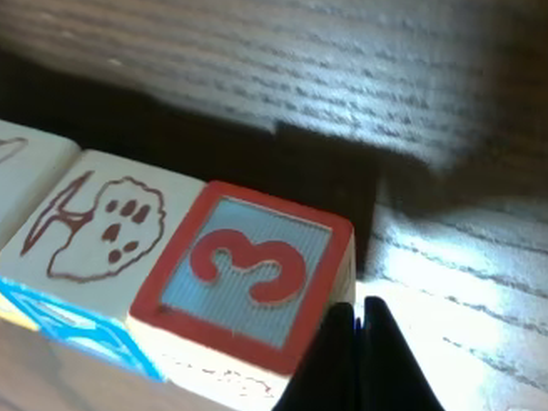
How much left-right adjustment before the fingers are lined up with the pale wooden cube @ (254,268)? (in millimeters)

Best guess: 15 mm left.

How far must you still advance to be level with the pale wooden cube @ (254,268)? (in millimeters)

Still 6 mm.

